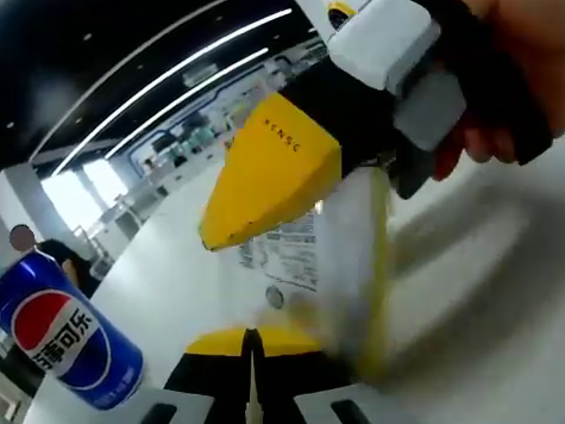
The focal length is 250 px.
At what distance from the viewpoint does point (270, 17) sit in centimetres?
371.8

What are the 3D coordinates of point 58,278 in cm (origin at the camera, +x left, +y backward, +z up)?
(13.2, -10.3, -4.1)

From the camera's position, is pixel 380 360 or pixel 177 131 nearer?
pixel 380 360

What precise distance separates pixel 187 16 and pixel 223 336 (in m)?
3.834

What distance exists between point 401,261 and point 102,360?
18.1 cm

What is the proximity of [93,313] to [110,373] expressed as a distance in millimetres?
40

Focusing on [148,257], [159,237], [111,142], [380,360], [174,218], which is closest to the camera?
[380,360]

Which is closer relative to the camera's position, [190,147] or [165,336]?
[165,336]

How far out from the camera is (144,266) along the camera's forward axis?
0.335 m

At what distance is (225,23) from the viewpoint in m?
3.266

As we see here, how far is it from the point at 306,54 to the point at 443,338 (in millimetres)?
5588

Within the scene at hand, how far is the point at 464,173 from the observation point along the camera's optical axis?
14.9 centimetres

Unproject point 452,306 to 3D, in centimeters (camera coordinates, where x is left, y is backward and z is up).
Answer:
(-7.6, -8.7, -4.1)

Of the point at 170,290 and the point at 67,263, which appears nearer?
the point at 170,290

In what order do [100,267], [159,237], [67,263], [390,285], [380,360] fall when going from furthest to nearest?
[100,267]
[67,263]
[159,237]
[390,285]
[380,360]

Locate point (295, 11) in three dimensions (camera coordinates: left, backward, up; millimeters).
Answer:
(-399, -3713, 3806)

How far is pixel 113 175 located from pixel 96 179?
43.5cm

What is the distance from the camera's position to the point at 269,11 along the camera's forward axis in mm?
3487

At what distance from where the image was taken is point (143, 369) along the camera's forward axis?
13.1 cm

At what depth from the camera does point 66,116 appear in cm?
250.6

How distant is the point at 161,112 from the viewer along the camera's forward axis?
4.585m

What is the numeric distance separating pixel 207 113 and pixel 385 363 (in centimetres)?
546.7

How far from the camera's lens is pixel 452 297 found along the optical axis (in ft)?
0.297
